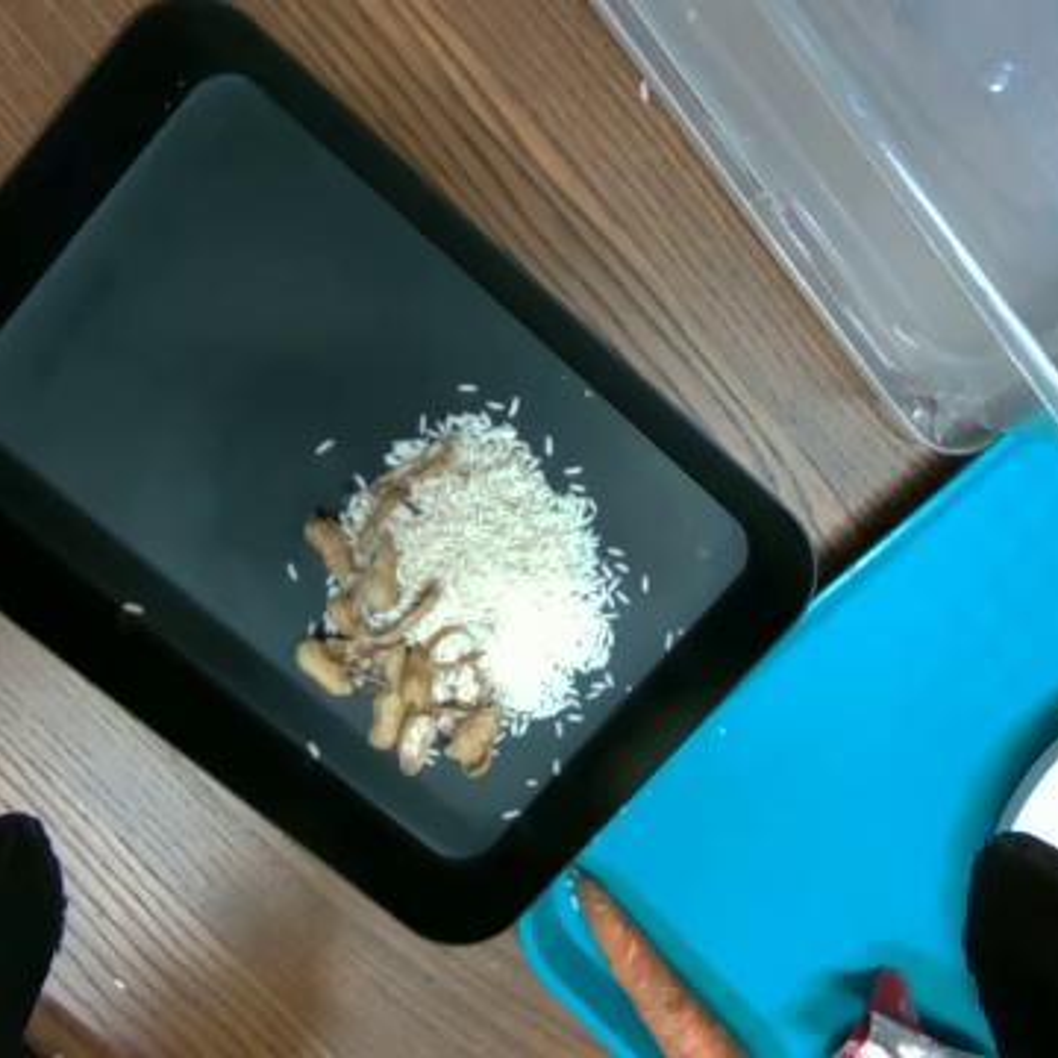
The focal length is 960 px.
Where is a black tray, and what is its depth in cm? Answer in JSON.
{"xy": [216, 295], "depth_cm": 32.0}
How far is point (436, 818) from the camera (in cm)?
35.5
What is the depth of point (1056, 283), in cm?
33.4
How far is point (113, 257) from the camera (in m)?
0.316
